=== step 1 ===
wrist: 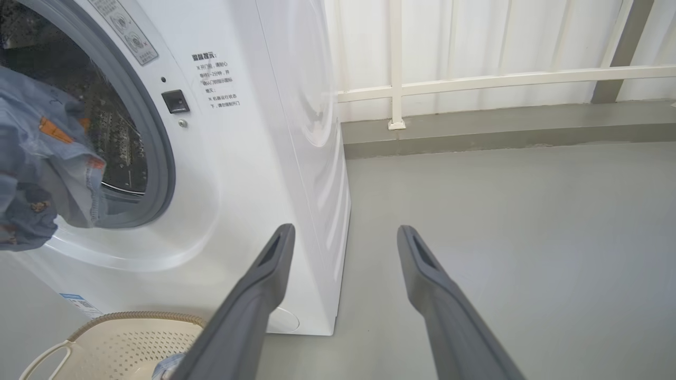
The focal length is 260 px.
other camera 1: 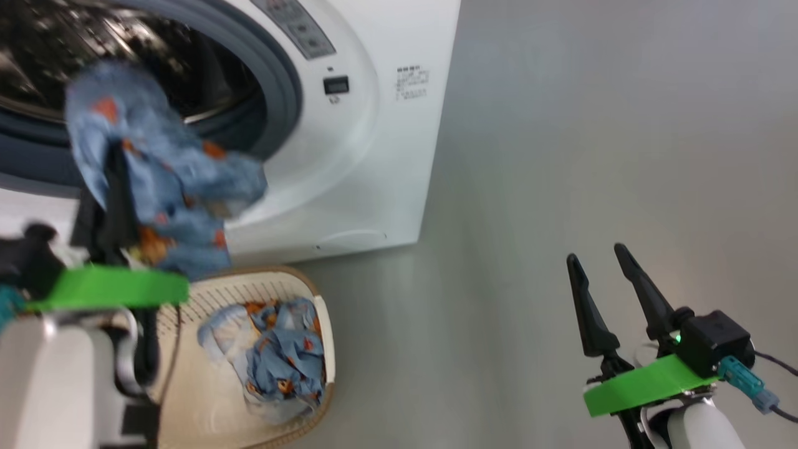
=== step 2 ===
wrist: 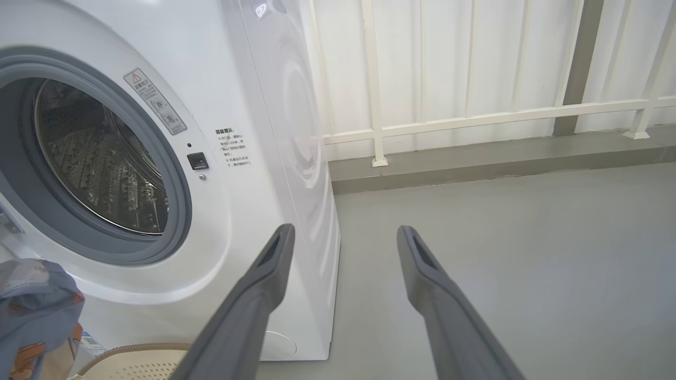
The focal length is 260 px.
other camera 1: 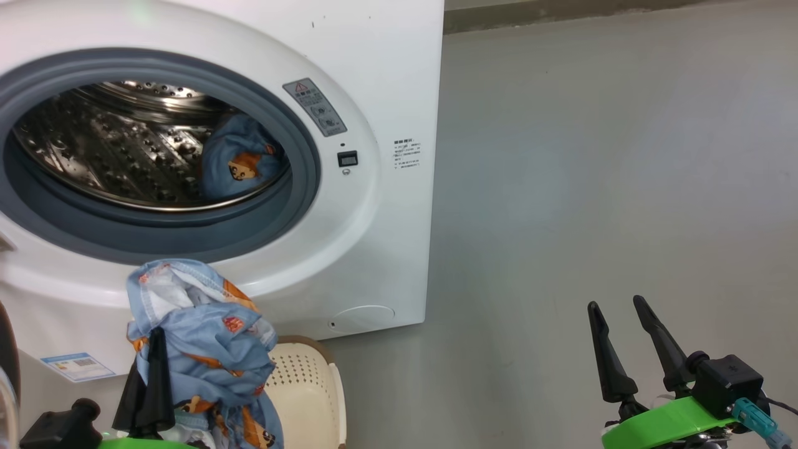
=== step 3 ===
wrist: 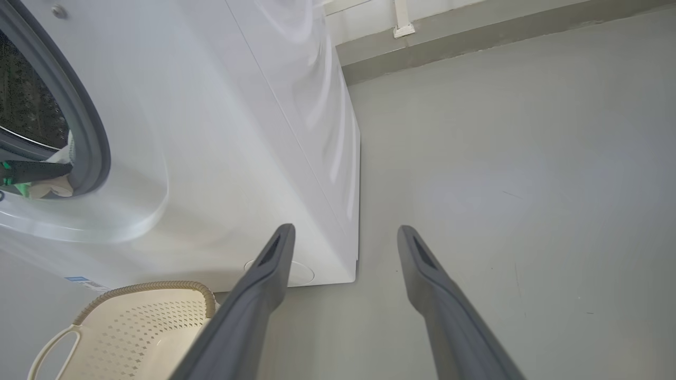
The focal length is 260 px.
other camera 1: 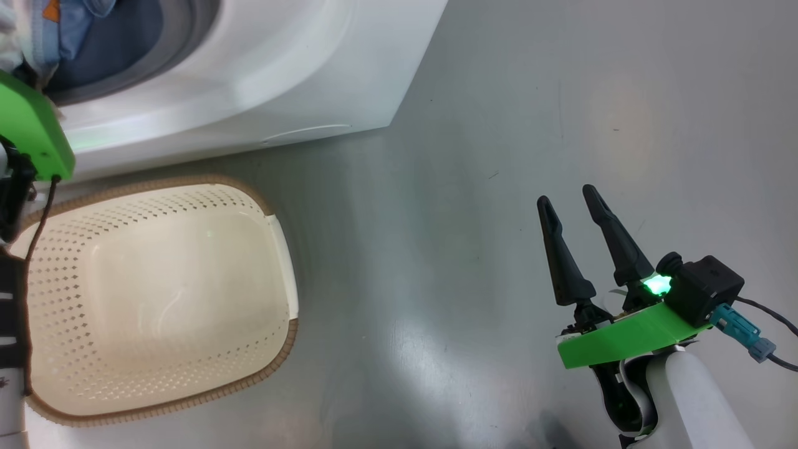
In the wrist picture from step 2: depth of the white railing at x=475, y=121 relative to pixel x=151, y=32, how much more 806 mm
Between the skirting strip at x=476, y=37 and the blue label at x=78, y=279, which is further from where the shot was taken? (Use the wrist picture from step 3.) The skirting strip
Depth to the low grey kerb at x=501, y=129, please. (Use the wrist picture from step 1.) 926 mm
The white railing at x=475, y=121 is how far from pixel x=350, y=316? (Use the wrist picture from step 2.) 900 mm
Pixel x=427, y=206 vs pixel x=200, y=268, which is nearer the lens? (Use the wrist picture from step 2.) Pixel x=200, y=268
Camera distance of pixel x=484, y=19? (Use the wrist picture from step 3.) 760 mm
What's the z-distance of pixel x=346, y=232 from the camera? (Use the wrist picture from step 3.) 400 mm
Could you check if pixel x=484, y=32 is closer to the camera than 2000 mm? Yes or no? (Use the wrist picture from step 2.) Yes
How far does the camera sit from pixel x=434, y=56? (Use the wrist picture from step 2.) 991 mm
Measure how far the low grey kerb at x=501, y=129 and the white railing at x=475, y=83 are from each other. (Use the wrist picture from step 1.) 192 mm
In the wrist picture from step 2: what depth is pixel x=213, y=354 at 52 mm
